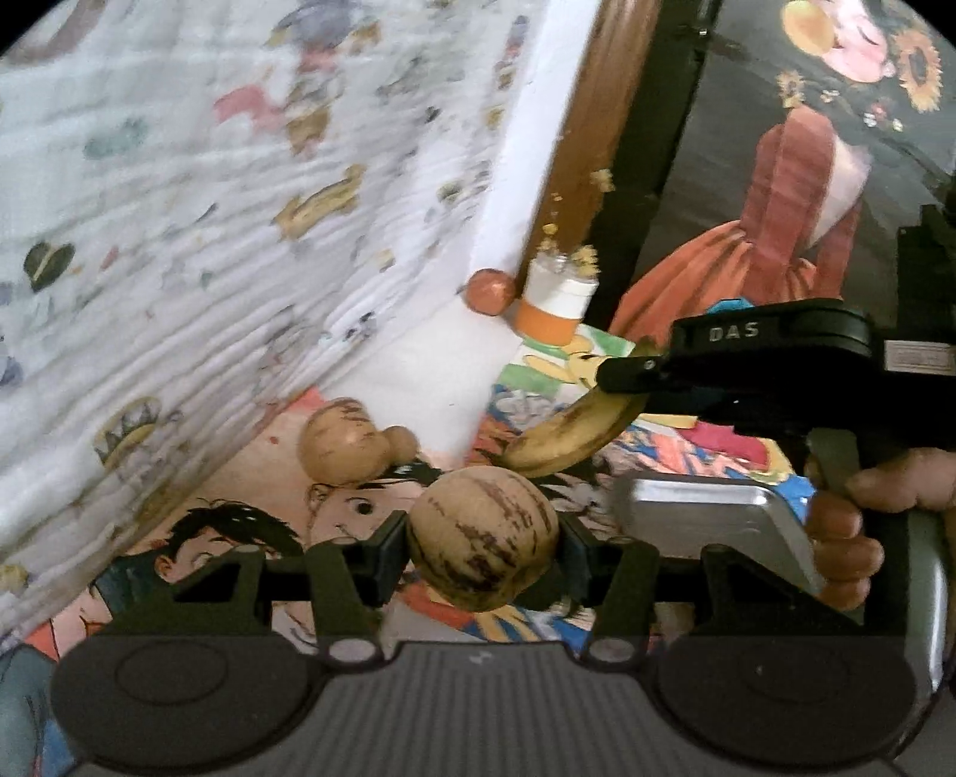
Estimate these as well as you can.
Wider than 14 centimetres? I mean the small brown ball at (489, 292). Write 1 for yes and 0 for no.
0
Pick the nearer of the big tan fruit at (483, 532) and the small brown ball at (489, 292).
the big tan fruit
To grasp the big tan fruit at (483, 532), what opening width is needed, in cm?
4.3 centimetres
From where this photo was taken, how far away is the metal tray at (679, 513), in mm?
327 millimetres
